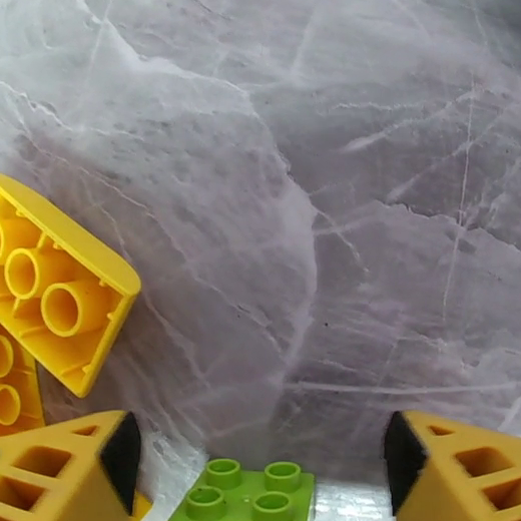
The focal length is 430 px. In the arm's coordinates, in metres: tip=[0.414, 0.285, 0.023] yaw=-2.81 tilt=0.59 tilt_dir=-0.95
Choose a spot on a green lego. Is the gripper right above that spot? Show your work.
Green lego: at (243, 508)
Going straight down, the gripper lands at: (278, 413)
Error right in the image ≈ -0.004 m
Error up in the image ≈ -0.018 m
Image right, in the arm's axes = (cos(yaw), sin(yaw)) = (cos(-2.81), sin(-2.81)) = (-0.946, -0.326)
Image up, in the arm's axes = (-sin(yaw), cos(yaw)) = (0.326, -0.946)
Move = error right * image right + error up * image up = -0.004 * (-0.946, -0.326) + (-0.018) * (0.326, -0.946) = (-0.002, 0.018) m
New position = tip + move = (0.414, 0.285) + (-0.002, 0.018) = (0.412, 0.303) m
Length of the move = sqrt((-0.002)^2 + 0.018^2) = 0.018 m
Lined up (within 0.02 m)? 0.018 < 0.02, so yes
